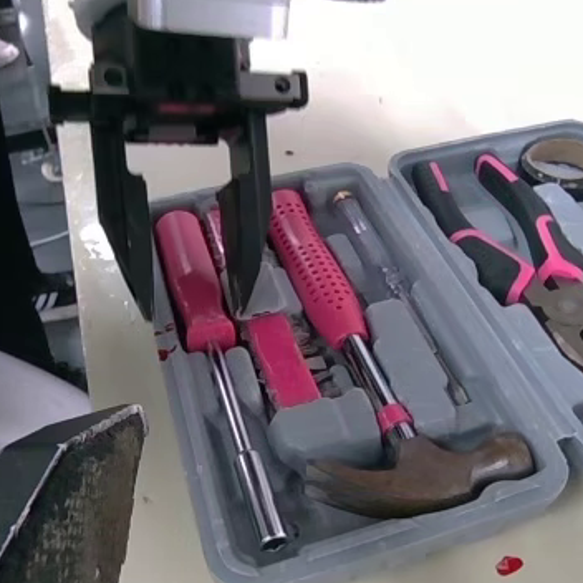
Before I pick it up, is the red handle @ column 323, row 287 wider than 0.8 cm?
yes
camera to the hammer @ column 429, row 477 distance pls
20.2 cm
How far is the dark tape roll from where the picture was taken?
32.8 cm
